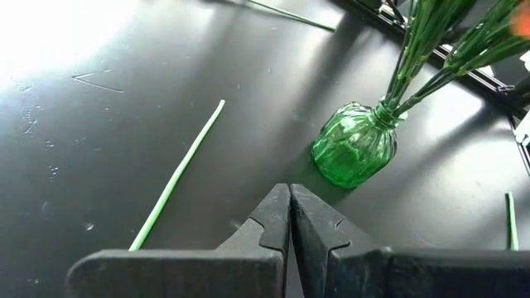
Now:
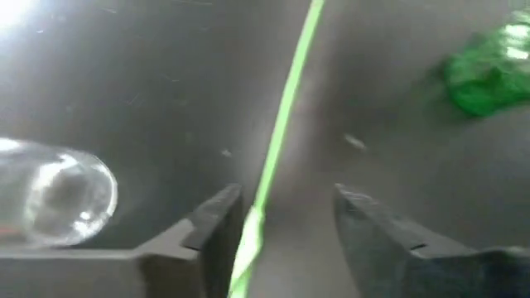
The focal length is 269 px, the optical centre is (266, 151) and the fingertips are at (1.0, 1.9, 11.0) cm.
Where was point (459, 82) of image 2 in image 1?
[320, 157]
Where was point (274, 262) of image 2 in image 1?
out of view
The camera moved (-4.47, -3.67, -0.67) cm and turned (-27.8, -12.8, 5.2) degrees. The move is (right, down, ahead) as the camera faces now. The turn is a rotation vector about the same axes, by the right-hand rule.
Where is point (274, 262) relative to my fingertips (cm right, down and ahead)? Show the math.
Same point in image 1: out of view, so can't triangulate
Depth ≈ 18.0 cm
Right of the camera = (x − centre x) × depth / focal length = (274 − 266) × 18.0 / 269 = 0.5 cm
Down from the camera = (y − centre y) × depth / focal length = (262 − 151) × 18.0 / 269 = 7.4 cm
From the fingertips = (right, down, depth) − fingertips = (0.5, 7.4, 18.0) − (1.0, 1.9, 11.0) = (-0.5, 5.5, 7.0) cm
Between the fingers? no
